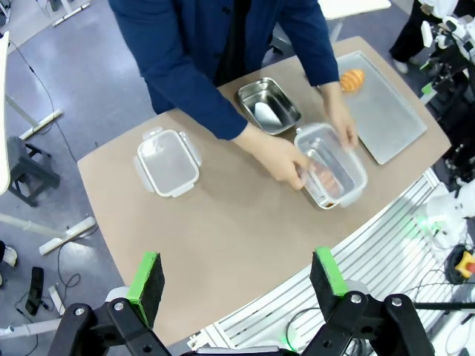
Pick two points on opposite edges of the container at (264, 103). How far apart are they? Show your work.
Physical span ≈ 18.2 cm
Opposite edges: (248, 84), (287, 129)
Span in pixels = √((287 - 248)² + (129 - 84)²) = 60 px
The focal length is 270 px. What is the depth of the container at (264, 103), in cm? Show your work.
Depth = focal length · physical span / span in pixels = 270 · 18.2 / 60 = 81.9 cm
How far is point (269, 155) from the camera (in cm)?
60.1
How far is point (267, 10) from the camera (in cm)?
58.1
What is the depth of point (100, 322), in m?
0.09
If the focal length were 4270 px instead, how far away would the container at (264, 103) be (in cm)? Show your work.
Depth = focal length · physical span / span in pixels = 4270 · 18.2 / 60 = 1295.2 cm
